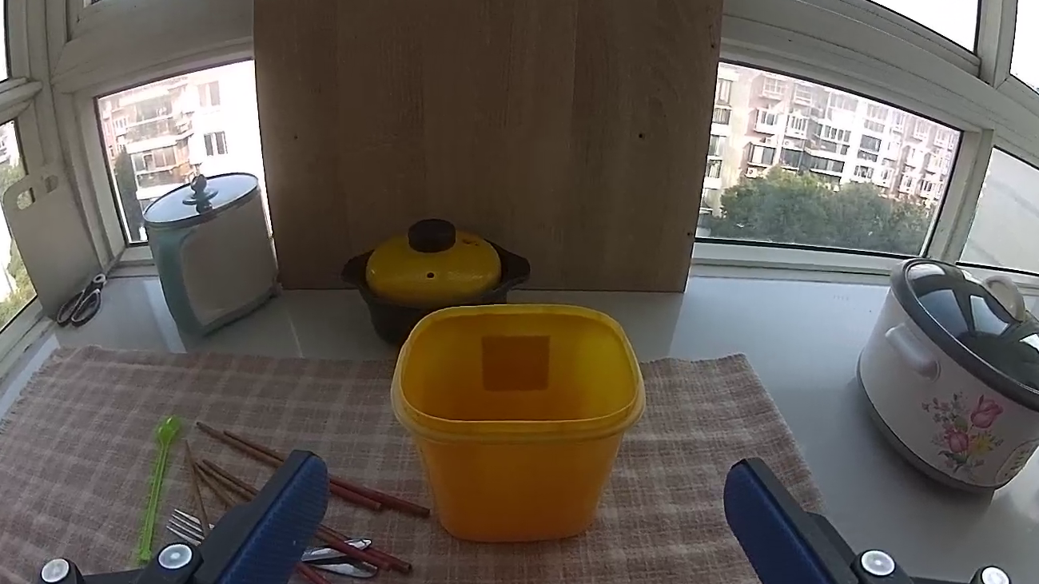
To make space for a caption beside the yellow lid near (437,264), away from the floral rice cooker, should the image be padded on the left or right edge?
left
In a photo editor, should I drag the yellow lid right or left to bring it horizontally closer to the floral rice cooker?
right
